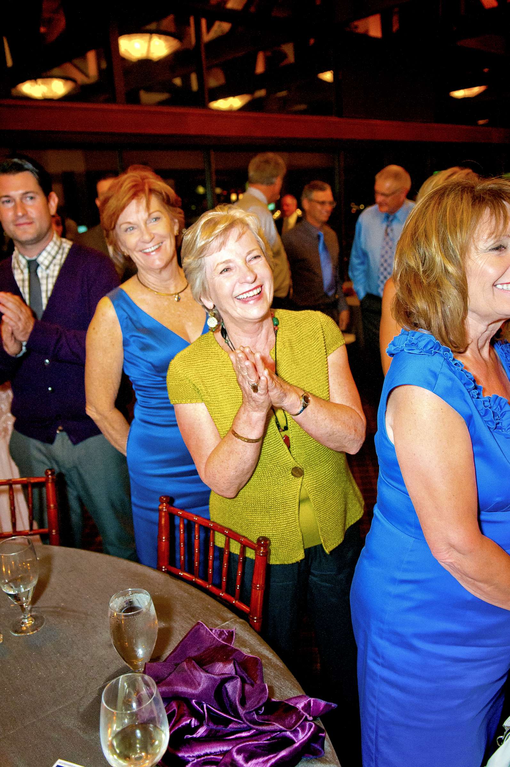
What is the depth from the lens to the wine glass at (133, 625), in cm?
110.6
